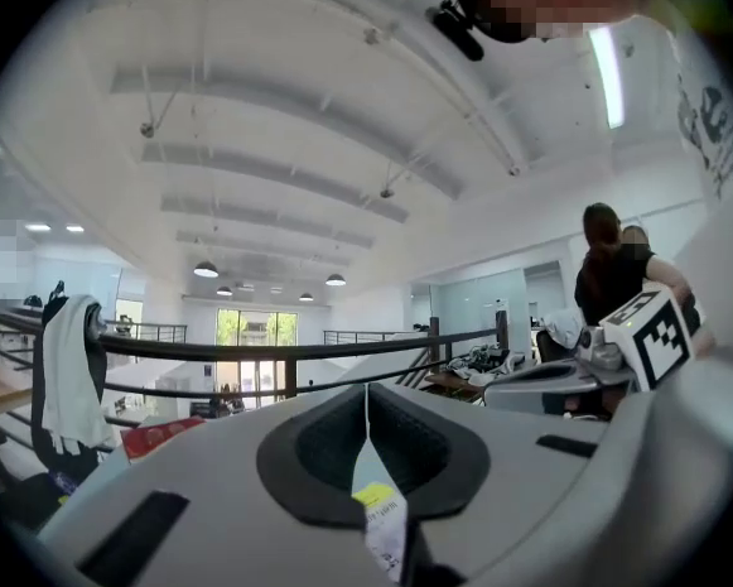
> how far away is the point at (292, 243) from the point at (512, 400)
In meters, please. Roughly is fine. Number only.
5.90
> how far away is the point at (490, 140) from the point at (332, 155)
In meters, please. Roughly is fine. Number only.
2.40
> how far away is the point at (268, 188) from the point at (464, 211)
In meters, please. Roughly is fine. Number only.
3.96
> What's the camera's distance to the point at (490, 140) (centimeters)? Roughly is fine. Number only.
190
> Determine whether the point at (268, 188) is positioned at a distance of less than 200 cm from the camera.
No
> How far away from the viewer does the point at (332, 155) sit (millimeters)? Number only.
2713
